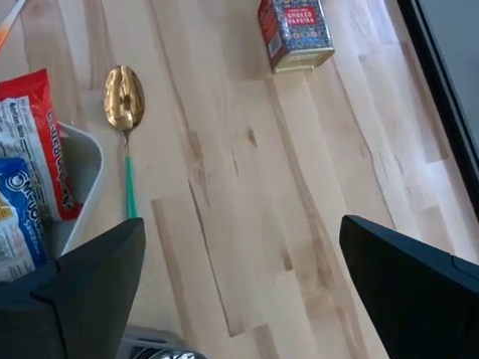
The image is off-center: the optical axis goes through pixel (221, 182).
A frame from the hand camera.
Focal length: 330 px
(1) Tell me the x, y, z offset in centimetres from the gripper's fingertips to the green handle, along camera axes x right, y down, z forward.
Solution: (-10.2, -0.8, 22.5)
